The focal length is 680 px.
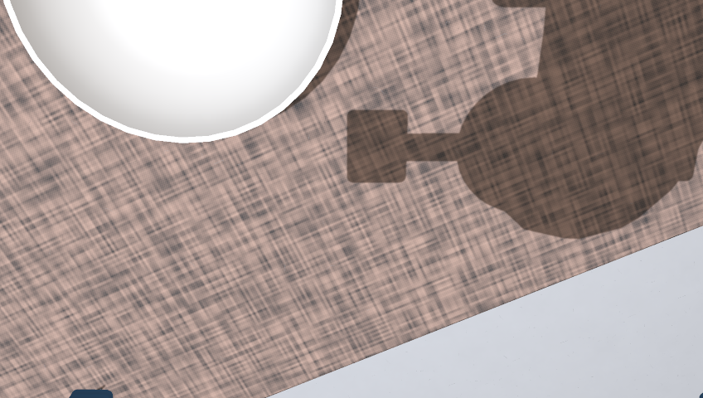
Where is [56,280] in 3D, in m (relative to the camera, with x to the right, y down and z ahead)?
(-0.176, 0.049, 0.406)

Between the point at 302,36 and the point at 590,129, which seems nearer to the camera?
the point at 302,36

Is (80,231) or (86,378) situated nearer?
(80,231)

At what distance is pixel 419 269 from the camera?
16.14 inches

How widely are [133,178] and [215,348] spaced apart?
120 mm

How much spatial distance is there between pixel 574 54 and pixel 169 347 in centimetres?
29.5

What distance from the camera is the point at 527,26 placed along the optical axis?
358 millimetres

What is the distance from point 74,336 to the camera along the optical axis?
42.1 centimetres

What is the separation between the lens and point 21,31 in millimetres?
316

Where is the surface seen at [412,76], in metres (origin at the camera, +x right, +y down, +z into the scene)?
(0.033, -0.066, 0.366)

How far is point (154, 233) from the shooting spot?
396mm

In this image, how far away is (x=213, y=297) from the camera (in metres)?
0.413

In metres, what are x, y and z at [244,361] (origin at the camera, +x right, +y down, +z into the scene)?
(-0.067, 0.103, 0.431)

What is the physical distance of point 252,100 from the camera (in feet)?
1.131

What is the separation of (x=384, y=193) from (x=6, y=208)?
0.216 meters

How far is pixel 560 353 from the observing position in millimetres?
1360

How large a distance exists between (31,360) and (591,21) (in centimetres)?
38.6

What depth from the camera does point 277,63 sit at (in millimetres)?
345

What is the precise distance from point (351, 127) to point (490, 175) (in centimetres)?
8.5

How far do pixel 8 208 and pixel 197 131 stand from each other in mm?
134

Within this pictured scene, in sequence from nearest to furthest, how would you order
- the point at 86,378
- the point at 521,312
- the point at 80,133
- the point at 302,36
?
the point at 302,36
the point at 80,133
the point at 86,378
the point at 521,312

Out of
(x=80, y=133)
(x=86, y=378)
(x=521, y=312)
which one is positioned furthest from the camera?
(x=521, y=312)
